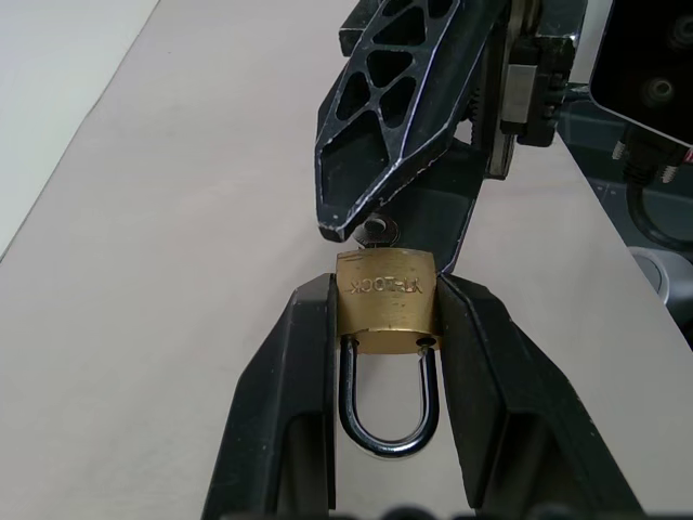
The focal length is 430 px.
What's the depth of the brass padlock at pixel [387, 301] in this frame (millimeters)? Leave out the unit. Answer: 86
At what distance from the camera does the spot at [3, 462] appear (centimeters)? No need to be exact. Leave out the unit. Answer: 18
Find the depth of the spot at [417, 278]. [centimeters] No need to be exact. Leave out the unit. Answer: 9
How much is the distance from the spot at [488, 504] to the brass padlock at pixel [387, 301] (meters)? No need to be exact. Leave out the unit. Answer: 0.04
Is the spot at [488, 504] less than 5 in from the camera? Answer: Yes.
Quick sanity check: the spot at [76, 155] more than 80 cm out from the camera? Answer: No.
